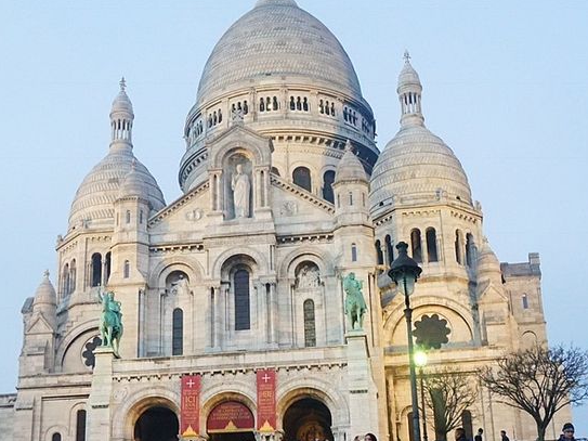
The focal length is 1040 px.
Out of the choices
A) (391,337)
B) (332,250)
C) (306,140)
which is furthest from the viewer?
(306,140)

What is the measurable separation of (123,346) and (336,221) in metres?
11.1

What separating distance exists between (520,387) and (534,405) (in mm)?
1421

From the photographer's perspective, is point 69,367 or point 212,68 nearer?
point 69,367

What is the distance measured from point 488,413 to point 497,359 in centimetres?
268

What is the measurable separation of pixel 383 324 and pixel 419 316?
255 cm

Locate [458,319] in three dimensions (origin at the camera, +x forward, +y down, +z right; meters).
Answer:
(56.74, 5.37, 8.94)

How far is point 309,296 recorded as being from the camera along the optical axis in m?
47.0

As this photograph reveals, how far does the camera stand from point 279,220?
48574 millimetres

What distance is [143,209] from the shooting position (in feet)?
159

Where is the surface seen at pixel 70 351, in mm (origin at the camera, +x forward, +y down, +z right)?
(60459, 7703, -13134)

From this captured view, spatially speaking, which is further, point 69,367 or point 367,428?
point 69,367

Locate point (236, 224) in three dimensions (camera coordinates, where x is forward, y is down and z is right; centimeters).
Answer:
(4786, 20, -265)

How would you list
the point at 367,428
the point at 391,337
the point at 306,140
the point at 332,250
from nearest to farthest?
the point at 367,428 → the point at 332,250 → the point at 391,337 → the point at 306,140

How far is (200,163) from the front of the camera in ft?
214

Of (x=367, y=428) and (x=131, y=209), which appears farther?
(x=131, y=209)

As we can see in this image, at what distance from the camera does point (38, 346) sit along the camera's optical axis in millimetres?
59936

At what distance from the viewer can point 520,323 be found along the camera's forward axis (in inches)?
2391

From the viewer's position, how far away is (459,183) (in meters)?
62.4

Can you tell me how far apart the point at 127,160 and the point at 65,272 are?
8.67 meters

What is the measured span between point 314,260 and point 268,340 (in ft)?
14.9

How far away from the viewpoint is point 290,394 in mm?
41944

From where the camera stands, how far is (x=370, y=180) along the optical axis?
213 feet
